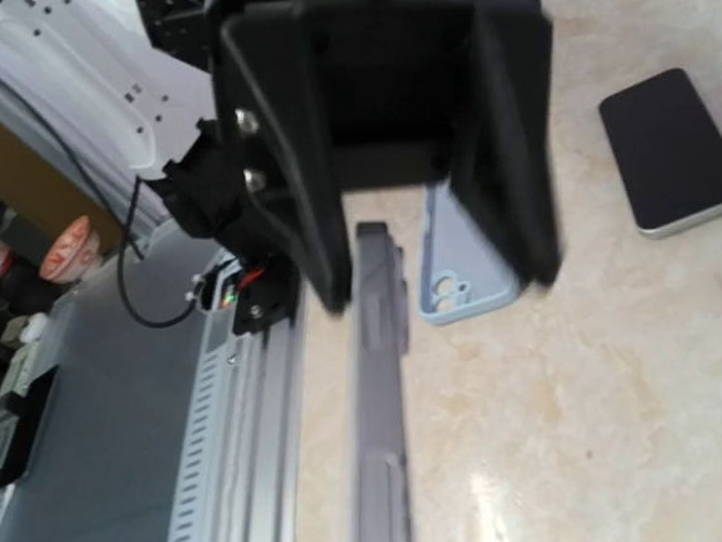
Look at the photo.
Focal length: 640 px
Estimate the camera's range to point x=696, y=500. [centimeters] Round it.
approximately 26 cm
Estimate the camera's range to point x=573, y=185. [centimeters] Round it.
approximately 43 cm
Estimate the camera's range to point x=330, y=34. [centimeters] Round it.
approximately 17 cm
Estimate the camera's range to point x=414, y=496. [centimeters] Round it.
approximately 36 cm
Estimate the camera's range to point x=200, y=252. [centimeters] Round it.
approximately 73 cm
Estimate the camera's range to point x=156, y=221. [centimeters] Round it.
approximately 86 cm
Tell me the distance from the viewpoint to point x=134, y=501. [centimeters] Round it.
approximately 52 cm
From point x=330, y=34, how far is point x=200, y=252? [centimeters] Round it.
approximately 59 cm
